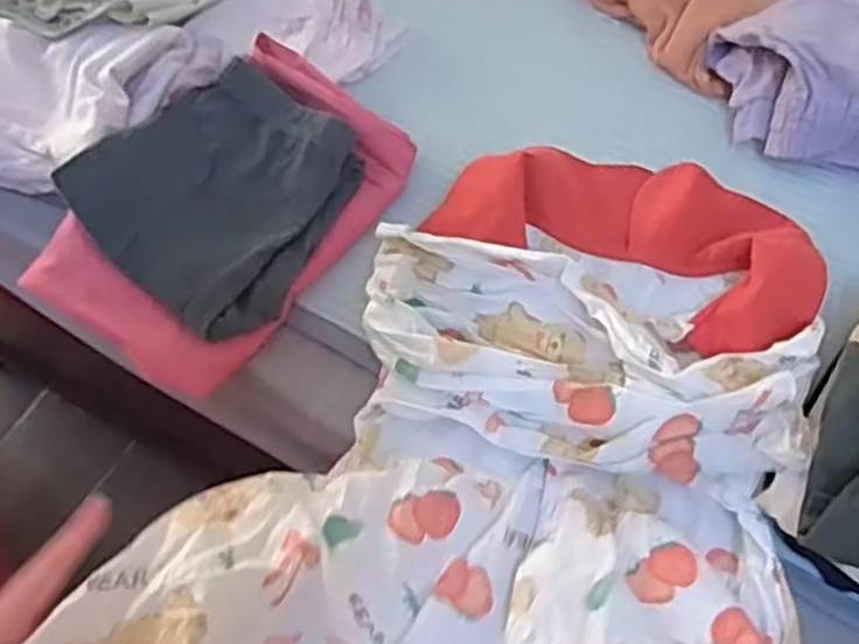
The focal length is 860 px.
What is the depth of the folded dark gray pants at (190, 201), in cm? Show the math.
Opposite edges: (78, 154), (277, 318)
Real span: about 17.9 cm
Apparent span = sqrt((277 - 78)^2 + (318 - 154)^2) = 258 px
Depth = focal length * real span / apparent span = 860 * 17.9 / 258 = 59.7 cm
